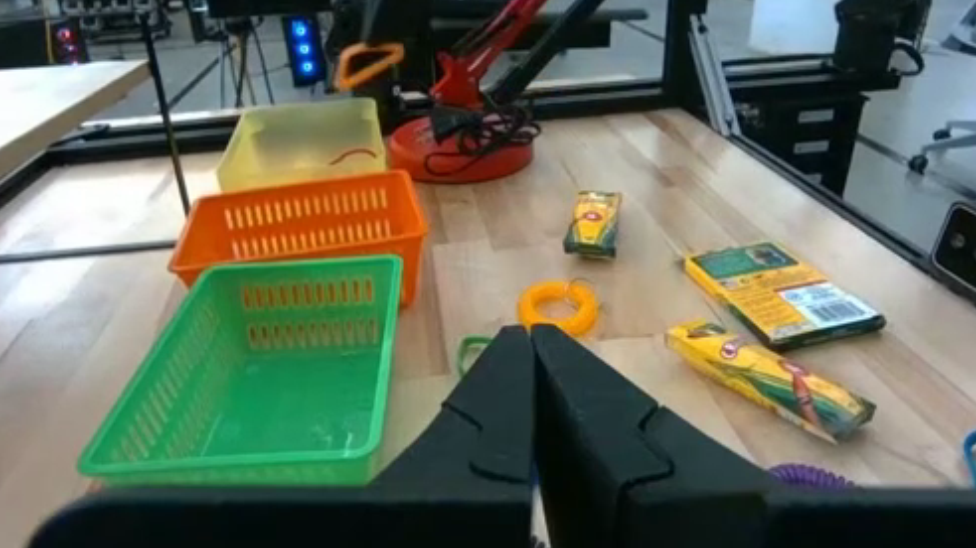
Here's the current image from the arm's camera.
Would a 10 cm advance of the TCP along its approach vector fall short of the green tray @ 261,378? yep
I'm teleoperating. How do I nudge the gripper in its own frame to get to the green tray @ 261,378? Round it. left: 13 cm / down: 14 cm / forward: 22 cm
